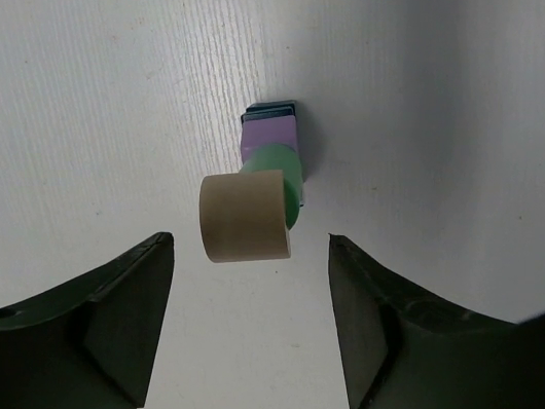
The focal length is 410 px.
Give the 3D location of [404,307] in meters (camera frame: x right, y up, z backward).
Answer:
(0.026, -0.021, -0.081)

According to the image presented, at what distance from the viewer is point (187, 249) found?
310 mm

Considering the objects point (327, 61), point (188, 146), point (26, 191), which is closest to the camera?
point (327, 61)

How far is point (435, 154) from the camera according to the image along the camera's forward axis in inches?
10.65

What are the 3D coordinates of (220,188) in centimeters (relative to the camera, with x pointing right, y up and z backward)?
(-1.9, 0.6, -14.5)

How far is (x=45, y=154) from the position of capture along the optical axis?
295 mm

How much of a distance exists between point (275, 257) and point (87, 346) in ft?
0.267

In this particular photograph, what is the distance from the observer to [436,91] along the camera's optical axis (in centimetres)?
25.8

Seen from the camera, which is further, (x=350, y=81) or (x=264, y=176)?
(x=350, y=81)

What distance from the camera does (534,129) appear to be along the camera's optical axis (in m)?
0.260

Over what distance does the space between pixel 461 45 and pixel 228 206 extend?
195 mm

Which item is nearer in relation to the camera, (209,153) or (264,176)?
(264,176)

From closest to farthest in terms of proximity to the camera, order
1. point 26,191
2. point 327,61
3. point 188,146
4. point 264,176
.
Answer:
point 264,176 → point 327,61 → point 188,146 → point 26,191

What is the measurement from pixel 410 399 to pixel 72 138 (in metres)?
0.289

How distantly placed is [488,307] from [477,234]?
0.200 feet

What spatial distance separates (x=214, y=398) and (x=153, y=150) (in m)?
0.223

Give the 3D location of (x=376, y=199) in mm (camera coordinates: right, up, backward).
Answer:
(73, 3, -284)

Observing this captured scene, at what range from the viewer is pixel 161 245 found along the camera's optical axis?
135 mm

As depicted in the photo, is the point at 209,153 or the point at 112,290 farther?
the point at 209,153

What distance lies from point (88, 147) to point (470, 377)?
0.294m

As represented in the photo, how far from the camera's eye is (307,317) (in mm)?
320

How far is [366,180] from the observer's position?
0.919 ft

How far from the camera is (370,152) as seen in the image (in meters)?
0.274
